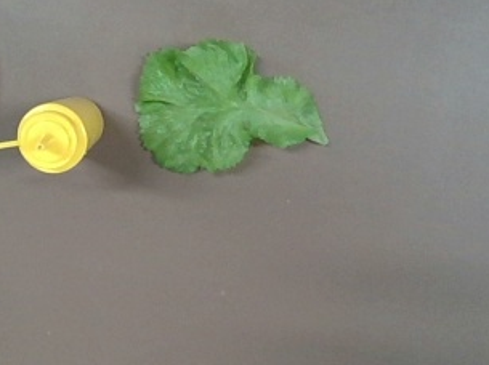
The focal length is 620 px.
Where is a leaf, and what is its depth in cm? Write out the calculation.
Pixel: (206, 104)
Endpoints: (138, 120), (303, 87)
Size in pixels = √((303 - 138)² + (120 - 87)²) = 168 px
Physical size ≈ 14.7 cm
Distance = focal length · physical size / size in pixels = 620 · 14.7 / 168 = 54.2 cm
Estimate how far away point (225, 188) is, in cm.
57.0
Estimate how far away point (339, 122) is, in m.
0.553
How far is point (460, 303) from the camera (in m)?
0.587
